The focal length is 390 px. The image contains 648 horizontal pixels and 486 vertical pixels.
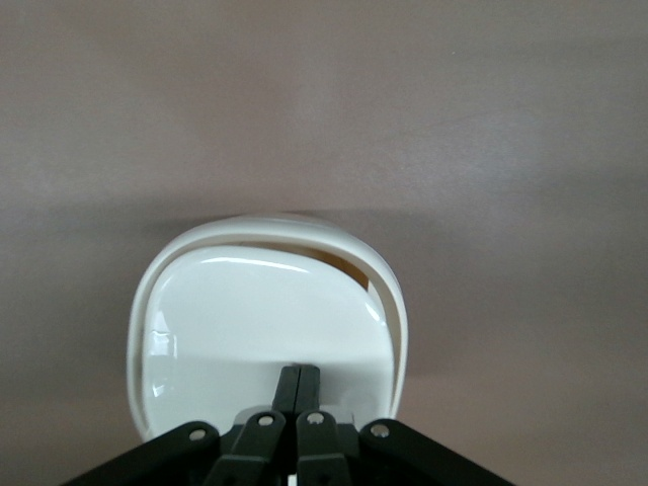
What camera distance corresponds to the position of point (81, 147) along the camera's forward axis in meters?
0.296

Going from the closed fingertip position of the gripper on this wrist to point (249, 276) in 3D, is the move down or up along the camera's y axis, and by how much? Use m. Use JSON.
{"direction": "up", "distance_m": 0.039}

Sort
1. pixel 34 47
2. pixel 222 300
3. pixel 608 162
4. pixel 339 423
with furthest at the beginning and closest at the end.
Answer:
pixel 608 162, pixel 34 47, pixel 222 300, pixel 339 423

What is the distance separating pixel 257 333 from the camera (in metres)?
0.174

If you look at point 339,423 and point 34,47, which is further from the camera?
point 34,47

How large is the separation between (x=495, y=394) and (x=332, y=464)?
30.4 cm

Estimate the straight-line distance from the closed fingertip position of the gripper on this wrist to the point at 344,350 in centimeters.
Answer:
2.8

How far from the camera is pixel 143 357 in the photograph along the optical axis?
0.178 metres

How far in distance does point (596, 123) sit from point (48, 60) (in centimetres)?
42.3

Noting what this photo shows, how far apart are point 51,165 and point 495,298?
369 millimetres

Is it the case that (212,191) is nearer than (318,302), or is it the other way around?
(318,302)

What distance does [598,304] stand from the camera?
328mm

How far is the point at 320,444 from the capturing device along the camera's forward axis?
3.73 inches

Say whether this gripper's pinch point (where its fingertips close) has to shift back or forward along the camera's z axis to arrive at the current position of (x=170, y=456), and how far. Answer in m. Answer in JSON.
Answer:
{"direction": "back", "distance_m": 0.062}

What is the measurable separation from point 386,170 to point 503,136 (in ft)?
0.317

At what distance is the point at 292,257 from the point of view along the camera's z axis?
17.0cm

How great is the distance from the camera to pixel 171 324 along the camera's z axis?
0.175 m

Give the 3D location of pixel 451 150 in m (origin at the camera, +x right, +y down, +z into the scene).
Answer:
(0.096, -0.073, 0.306)

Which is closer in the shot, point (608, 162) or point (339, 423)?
point (339, 423)

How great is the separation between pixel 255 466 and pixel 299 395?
0.042m

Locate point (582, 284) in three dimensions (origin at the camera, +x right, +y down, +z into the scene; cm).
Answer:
(21.3, 3.4, 32.5)

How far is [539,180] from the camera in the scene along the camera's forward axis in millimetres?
311

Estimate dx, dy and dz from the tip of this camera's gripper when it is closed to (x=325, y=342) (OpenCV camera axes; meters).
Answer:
(0.008, -0.009, 0.021)

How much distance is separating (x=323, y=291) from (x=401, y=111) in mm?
187

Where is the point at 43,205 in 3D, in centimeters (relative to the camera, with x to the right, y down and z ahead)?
(-22.2, -3.0, 30.1)

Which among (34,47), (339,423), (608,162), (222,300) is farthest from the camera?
(608,162)

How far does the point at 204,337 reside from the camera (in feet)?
0.572
